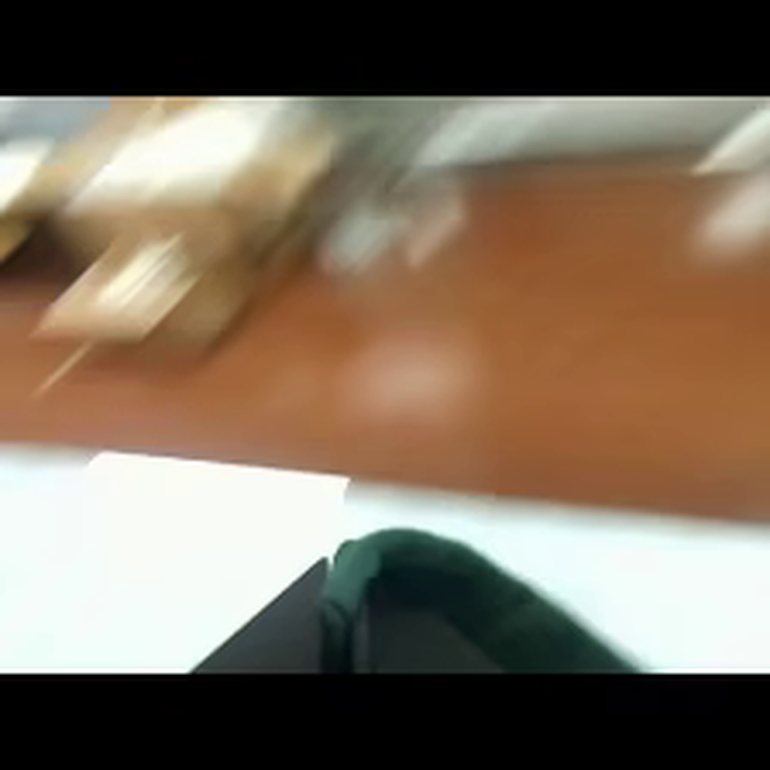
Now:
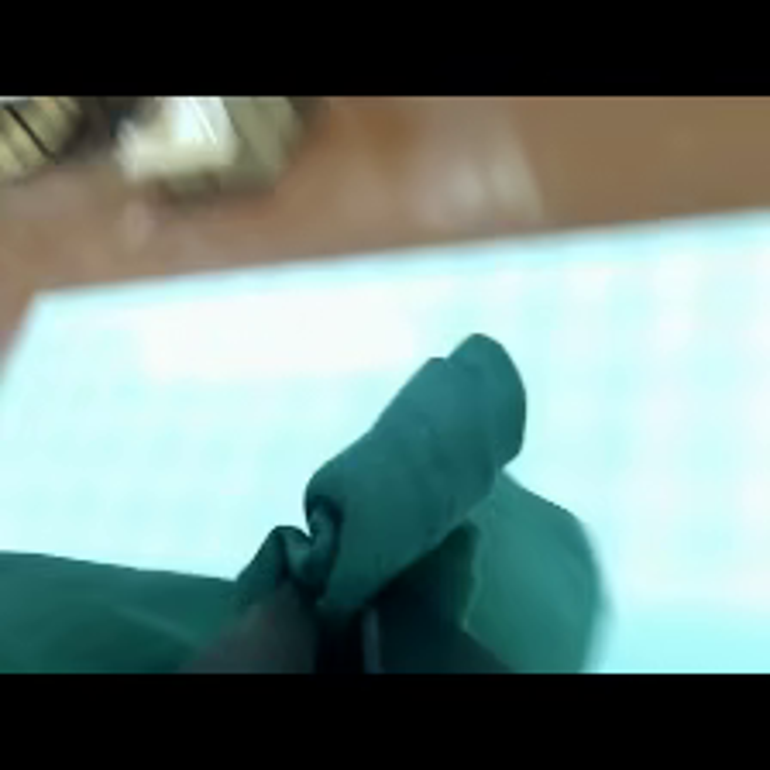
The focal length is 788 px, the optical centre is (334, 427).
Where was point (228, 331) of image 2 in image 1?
[166, 554]
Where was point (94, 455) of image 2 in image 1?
out of view
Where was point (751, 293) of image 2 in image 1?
out of view
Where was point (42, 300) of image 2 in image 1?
out of view
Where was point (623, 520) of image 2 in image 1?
out of view
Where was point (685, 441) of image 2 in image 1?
out of view
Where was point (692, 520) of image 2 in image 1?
out of view
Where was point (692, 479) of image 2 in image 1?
out of view
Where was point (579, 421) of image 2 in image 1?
out of view
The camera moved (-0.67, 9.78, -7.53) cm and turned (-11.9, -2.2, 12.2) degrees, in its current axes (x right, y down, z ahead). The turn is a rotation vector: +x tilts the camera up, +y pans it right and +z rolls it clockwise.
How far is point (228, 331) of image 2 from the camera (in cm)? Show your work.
In image 1: (166, 554)
Lens distortion: small
With the camera's turn undone = (166, 554) rotated by (11.9, 2.2, -12.2) degrees = (212, 419)
Shift in y = 419 - 331 = 88 px
Pixels from centre = 419 - 427 = -8 px
Depth = (focal length × move down - pixels from centre × move ahead) / shift = (788 × 9.78 - (-8) × (-7.53)) / 88 = (7706.64 - 60.24) / 88 = 7646.4 / 88 = 86.9 cm
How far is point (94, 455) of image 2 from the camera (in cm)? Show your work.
In image 1: out of view, so can't triangulate
Depth by eye ≈ 86.1 cm
